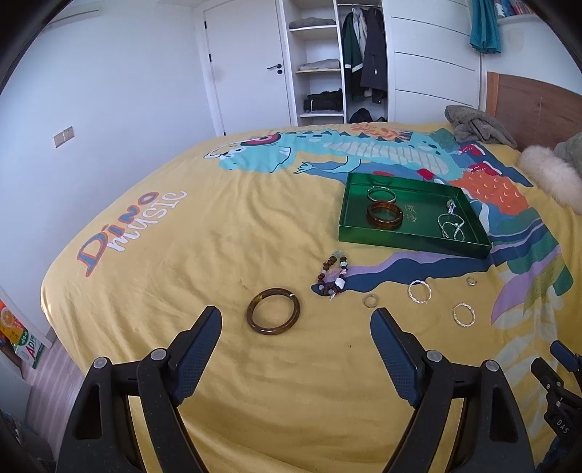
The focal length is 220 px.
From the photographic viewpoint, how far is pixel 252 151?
81.4 cm

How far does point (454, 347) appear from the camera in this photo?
0.724 ft

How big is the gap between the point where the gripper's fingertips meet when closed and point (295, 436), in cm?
17.4

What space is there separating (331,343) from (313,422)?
0.339 ft

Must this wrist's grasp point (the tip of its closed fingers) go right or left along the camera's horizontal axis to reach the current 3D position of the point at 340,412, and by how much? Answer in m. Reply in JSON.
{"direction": "right", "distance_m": 0.049}

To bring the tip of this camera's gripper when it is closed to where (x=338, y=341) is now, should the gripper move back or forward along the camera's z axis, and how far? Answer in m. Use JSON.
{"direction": "forward", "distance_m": 0.131}

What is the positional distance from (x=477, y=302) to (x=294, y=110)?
5.509 ft

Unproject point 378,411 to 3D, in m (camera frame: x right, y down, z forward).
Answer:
(0.091, 0.181, 0.186)

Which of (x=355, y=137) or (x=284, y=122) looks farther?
(x=284, y=122)

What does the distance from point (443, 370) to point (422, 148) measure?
90.5 centimetres

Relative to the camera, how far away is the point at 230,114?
2.144m

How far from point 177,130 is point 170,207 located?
5.871 ft

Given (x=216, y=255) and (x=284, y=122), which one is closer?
(x=216, y=255)

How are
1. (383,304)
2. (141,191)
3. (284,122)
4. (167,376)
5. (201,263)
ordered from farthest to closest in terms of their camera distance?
1. (284,122)
2. (141,191)
3. (201,263)
4. (383,304)
5. (167,376)

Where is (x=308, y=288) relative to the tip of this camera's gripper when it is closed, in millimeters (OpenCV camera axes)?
(19, 25, 201)

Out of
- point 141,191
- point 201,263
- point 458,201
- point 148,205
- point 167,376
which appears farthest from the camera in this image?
point 141,191

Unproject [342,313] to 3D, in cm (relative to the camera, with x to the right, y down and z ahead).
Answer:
(6.3, 8.9, 29.2)

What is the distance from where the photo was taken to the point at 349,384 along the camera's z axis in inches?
8.58

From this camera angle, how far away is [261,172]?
0.638m

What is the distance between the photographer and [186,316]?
0.297 m

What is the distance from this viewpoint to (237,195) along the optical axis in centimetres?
54.8

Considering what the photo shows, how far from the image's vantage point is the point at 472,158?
22.80 inches

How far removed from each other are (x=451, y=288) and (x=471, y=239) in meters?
0.153

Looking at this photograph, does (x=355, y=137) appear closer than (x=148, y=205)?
No

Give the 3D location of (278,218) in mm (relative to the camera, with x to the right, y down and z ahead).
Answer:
(-36, -59, 455)

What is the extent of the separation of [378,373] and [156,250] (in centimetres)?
46.4

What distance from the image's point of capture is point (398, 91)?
1.166m
